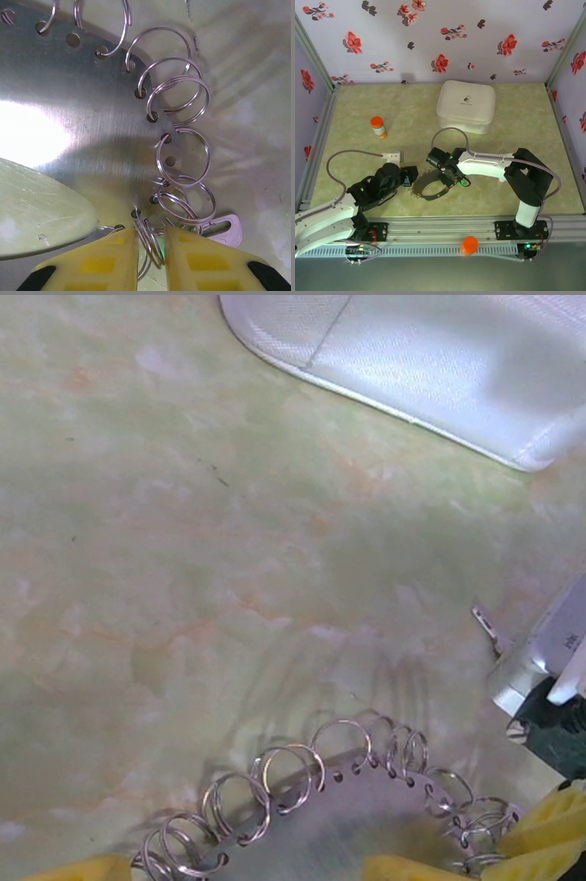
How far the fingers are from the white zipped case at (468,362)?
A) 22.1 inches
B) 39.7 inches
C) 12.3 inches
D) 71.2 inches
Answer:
C
